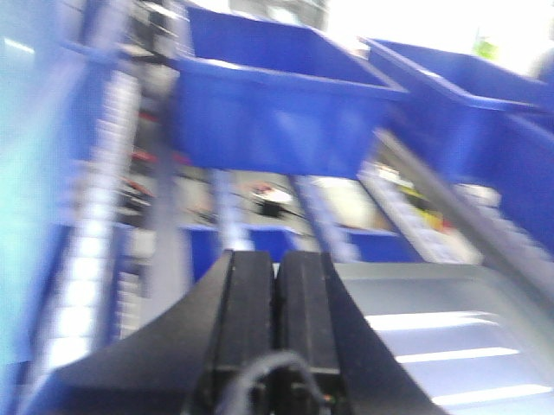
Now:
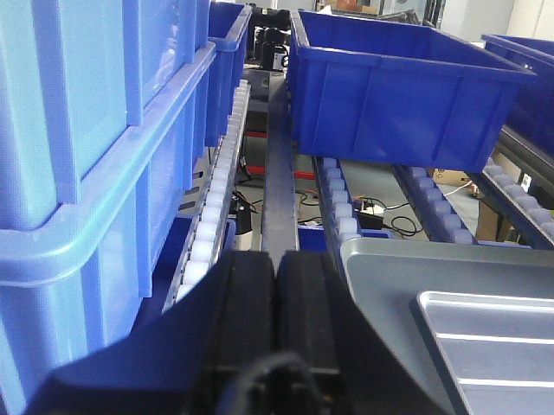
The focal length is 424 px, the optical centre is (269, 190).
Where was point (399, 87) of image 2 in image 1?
[283, 102]
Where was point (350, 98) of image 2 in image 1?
[236, 111]
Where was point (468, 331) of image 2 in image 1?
hidden
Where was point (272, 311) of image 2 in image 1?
on the gripper
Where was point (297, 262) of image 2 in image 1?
on the gripper
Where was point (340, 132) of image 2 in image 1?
[228, 145]
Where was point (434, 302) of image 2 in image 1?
hidden
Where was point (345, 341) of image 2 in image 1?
on the gripper
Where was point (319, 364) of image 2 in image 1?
on the gripper
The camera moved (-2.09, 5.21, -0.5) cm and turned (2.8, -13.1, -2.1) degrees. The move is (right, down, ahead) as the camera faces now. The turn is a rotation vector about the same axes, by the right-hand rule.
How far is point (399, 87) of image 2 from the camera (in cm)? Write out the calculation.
Same point in image 1: (283, 102)
Lens distortion: small
Corrected for the turn = (283, 102) rotated by (-2.8, 13.1, 2.1) degrees = (385, 123)
Disparity in y = 123 - 87 = 36 px
Pixels from centre = 123 - 190 = -67 px
Depth = (focal length · move down - pixels from centre · move ahead) / disparity = (424 · 5.21 - (-67) · (-0.5)) / 36 = (2209.04 - 33.5) / 36 = 2175.54 / 36 = 60.4 cm
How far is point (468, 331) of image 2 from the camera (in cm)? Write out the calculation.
Same point in image 1: hidden, so can't triangulate
Depth by eye ≈ 36.4 cm
